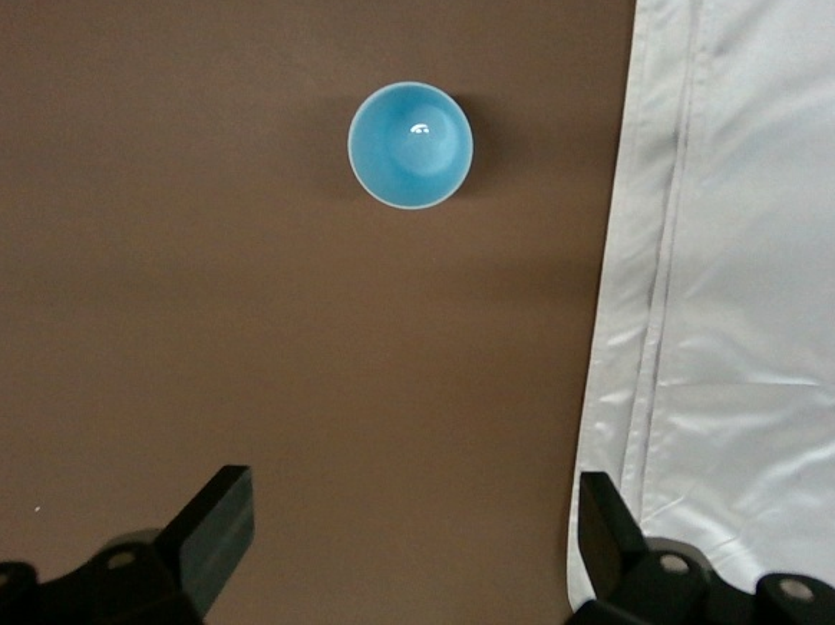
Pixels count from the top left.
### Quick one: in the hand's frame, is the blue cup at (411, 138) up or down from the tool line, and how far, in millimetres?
up 149

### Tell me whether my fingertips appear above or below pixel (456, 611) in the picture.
Above

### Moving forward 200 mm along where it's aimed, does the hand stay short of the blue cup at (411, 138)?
Yep

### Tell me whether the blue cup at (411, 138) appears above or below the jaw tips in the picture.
Above

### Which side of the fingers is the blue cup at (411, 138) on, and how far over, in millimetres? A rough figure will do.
left 20

